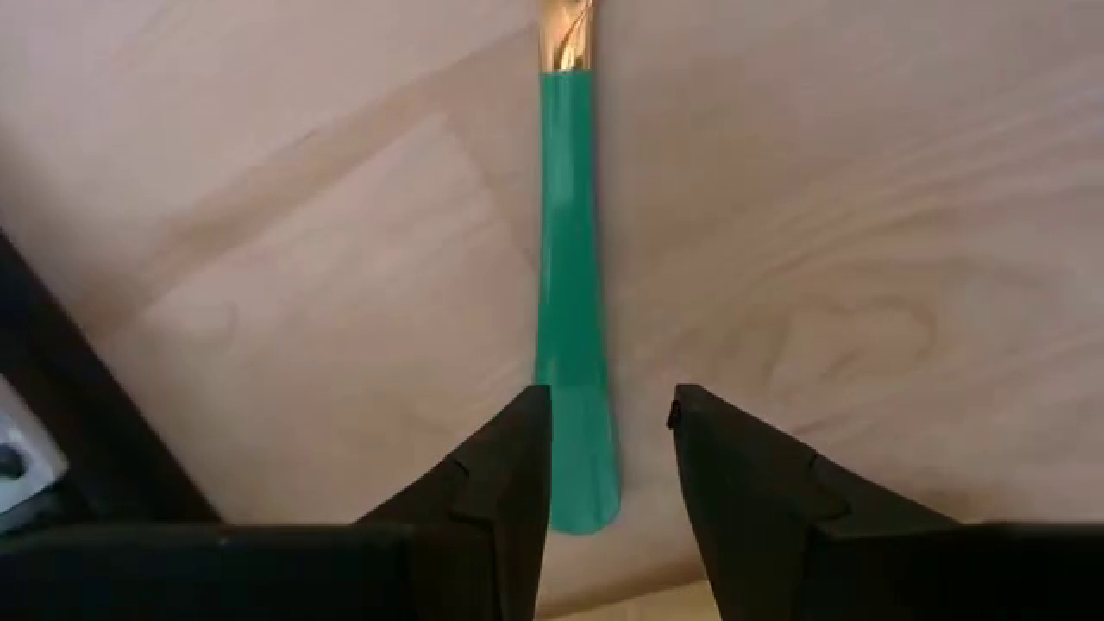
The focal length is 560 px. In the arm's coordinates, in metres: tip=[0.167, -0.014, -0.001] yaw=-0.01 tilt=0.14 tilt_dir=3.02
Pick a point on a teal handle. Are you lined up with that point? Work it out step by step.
Teal handle: at (573, 309)
Going straight down, the gripper lands at: (610, 395)
Offset right in the image ≈ -0.008 m
Offset up in the image ≈ 0.018 m
Image right, in the arm's axes = (cos(yaw), sin(yaw)) = (cos(-0.01), sin(-0.01)) = (1.000, -0.010)
Image up, in the arm's axes = (-sin(yaw), cos(yaw)) = (0.010, 1.000)
Move = offset right * image right + offset up * image up = -0.008 * (1.000, -0.010) + 0.018 * (0.010, 1.000) = (-0.008, 0.018) m
New position = tip + move = (0.167, -0.014) + (-0.008, 0.018) = (0.159, 0.004) m
Length of the move = sqrt((-0.008)^2 + 0.018^2) = 0.01970 m
Lined up (within 0.02 m)? 0.01970 < 0.02, so yes
